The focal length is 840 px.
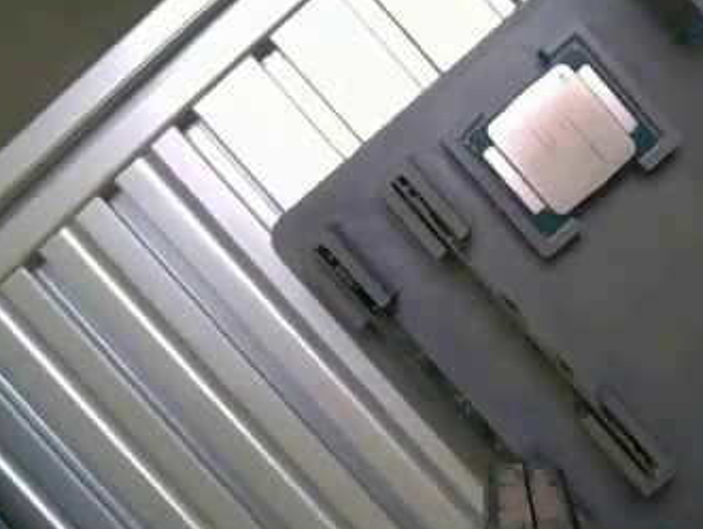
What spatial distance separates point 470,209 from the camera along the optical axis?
0.999 feet

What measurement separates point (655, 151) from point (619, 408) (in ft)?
0.30

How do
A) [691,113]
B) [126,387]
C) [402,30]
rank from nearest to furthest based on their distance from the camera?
[691,113]
[402,30]
[126,387]

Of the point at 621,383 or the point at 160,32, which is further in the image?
the point at 160,32

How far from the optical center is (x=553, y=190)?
0.29 meters

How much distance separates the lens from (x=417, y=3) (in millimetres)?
314

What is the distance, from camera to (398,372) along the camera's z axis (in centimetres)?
31.7

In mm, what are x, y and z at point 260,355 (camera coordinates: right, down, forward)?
(-34, 35, 329)

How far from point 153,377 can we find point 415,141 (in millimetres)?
137

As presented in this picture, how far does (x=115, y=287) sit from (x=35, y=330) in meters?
0.04

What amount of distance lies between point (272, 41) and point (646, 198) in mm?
153

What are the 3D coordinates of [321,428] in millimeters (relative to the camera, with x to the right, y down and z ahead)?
(-11, 63, 327)

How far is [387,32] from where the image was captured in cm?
31.8

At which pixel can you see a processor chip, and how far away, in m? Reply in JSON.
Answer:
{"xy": [561, 143], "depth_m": 0.286}

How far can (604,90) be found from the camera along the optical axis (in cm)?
28.5

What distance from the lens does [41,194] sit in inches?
13.38

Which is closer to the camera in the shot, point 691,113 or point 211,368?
point 691,113

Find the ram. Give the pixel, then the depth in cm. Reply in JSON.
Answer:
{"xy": [519, 319], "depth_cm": 29.9}

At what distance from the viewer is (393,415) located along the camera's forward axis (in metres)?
0.32
